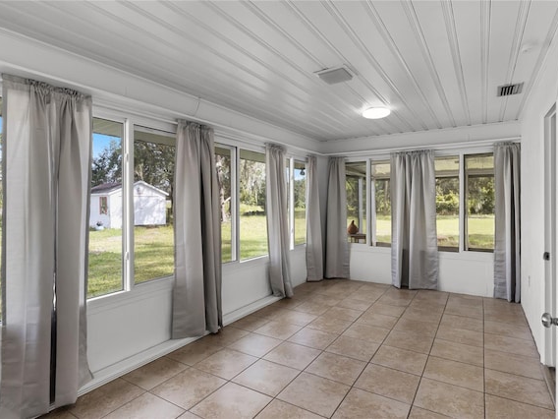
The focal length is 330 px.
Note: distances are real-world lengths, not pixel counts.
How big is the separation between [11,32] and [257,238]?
11.0ft

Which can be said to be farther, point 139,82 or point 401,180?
point 401,180

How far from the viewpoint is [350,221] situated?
6051 millimetres

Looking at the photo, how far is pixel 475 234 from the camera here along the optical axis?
5019 millimetres

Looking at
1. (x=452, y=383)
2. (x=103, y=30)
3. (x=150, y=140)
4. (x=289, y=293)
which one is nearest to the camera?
(x=103, y=30)

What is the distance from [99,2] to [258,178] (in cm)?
309

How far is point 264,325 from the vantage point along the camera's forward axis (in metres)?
3.80

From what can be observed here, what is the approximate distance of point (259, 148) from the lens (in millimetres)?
4606

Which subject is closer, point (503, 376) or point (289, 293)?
point (503, 376)

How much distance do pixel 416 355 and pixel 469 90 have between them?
2.68 meters

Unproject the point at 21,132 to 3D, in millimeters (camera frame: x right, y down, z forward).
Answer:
(-1691, -506, 2147)

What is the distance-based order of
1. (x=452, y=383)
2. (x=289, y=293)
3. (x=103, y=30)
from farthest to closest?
(x=289, y=293) > (x=452, y=383) > (x=103, y=30)

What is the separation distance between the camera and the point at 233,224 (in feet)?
14.0

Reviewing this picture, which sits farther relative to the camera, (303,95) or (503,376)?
(303,95)

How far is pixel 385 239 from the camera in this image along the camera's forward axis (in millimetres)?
5741

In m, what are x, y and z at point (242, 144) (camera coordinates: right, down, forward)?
(-0.49, -0.86, 4.31)

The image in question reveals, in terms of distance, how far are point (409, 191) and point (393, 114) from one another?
1496mm

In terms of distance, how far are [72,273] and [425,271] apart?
4777 mm

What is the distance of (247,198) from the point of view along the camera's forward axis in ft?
14.9

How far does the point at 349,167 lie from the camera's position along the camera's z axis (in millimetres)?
6016

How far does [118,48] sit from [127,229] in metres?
1.49

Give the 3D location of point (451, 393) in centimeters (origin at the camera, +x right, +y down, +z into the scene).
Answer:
(127, 136, 241)

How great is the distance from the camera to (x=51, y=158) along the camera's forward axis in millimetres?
2299
